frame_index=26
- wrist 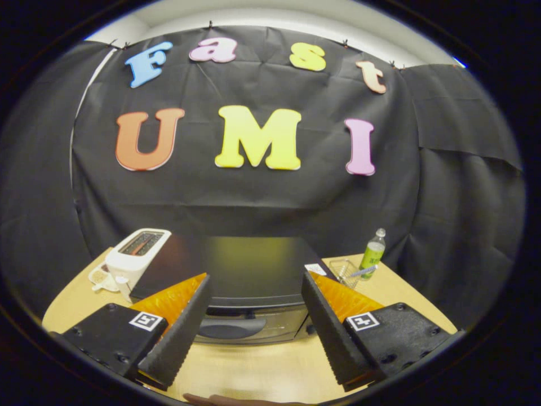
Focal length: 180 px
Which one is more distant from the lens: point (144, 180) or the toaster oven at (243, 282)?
point (144, 180)
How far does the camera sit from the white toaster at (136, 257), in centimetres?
31.7 cm
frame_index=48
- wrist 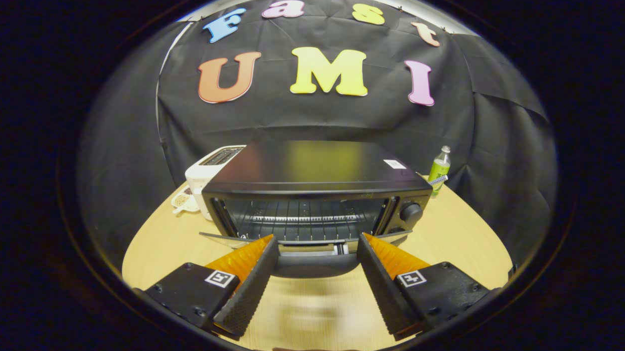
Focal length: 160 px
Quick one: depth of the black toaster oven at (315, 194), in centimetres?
18.8 cm
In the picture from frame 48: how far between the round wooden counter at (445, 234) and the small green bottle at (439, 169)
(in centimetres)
23.2 cm
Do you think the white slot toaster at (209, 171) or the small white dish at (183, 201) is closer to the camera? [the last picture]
the white slot toaster
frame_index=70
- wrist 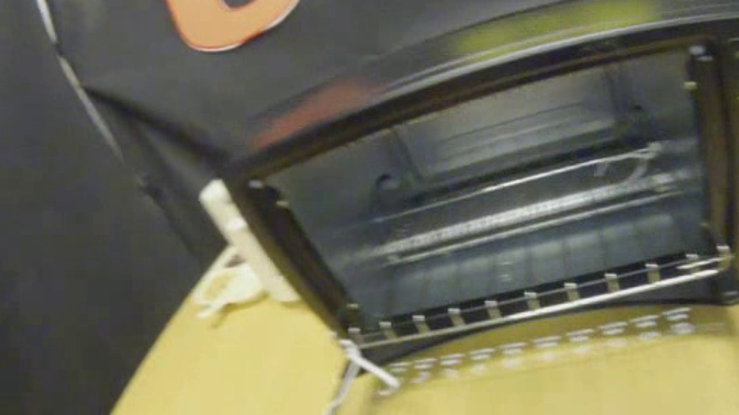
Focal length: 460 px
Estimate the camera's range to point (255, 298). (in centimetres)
56.9 cm
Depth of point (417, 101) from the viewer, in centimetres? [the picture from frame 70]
21.0 cm
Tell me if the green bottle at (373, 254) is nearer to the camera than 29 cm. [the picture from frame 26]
no
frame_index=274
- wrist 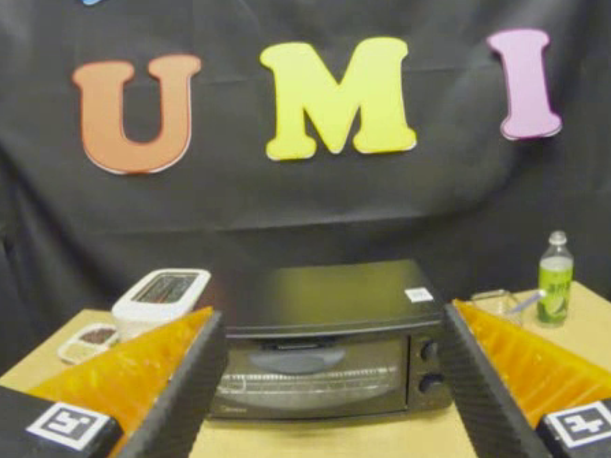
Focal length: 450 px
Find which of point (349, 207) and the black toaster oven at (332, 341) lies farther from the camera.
point (349, 207)
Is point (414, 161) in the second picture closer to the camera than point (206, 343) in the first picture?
no
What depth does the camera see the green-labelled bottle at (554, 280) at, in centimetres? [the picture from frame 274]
68.7 cm
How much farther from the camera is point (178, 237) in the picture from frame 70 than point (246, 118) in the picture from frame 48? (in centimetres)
40.0 cm
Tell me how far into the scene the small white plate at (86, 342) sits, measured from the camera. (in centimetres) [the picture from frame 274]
76.0 cm
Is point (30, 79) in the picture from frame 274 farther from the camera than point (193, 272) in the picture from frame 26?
yes
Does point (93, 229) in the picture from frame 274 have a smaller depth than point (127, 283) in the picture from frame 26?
no
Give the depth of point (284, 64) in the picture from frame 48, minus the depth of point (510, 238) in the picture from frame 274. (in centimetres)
-46.6 cm
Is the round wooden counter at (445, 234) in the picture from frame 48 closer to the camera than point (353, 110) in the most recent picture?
yes
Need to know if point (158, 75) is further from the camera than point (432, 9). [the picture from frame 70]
yes
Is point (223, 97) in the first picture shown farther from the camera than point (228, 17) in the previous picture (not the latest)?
no
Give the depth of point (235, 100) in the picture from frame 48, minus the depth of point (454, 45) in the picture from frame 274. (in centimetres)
-38.6 cm
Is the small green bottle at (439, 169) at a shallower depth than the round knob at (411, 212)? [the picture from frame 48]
no
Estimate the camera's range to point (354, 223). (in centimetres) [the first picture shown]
85.9 cm
